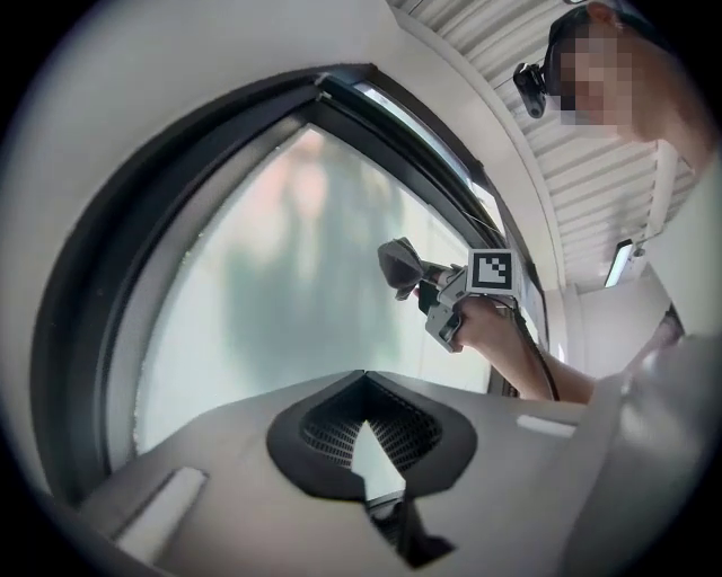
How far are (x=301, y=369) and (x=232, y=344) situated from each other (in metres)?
0.088

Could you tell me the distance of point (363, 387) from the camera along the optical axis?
96 mm

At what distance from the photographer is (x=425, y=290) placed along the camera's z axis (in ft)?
0.956

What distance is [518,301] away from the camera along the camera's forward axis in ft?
0.587

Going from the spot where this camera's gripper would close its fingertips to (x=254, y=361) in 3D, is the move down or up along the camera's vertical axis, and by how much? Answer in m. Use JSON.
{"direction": "down", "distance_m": 0.034}

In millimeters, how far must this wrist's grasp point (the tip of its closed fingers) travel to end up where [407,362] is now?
214

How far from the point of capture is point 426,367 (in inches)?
12.39

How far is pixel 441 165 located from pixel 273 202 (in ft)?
1.302

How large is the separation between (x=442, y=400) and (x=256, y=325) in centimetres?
19.8

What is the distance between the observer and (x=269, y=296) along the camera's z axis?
195mm

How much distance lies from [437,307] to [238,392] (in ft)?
0.946

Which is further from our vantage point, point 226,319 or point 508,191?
point 508,191

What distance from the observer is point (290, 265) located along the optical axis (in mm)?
218

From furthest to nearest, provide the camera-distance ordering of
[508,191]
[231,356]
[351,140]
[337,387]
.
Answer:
[508,191], [351,140], [231,356], [337,387]

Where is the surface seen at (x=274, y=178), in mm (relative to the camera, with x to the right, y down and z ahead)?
(-141, -172, 229)

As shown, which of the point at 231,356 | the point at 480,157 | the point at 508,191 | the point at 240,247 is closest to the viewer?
the point at 231,356

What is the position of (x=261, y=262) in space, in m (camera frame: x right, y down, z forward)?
(-0.130, -0.030, 0.198)

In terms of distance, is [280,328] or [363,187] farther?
[363,187]

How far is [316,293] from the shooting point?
23.0 cm

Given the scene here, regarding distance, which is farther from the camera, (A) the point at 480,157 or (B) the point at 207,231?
(A) the point at 480,157

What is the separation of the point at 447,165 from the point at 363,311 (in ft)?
1.382

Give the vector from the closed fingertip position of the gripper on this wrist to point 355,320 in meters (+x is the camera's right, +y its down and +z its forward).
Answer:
(-0.018, 0.000, 0.143)

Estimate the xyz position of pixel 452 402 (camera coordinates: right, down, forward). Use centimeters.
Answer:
(4.0, 5.3, 6.2)

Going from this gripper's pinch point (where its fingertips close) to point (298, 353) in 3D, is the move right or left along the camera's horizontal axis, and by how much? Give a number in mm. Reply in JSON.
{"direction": "left", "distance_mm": 89}

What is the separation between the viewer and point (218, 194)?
153 millimetres

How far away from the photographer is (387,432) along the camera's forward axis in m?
0.081

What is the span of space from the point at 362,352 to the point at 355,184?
1.046ft
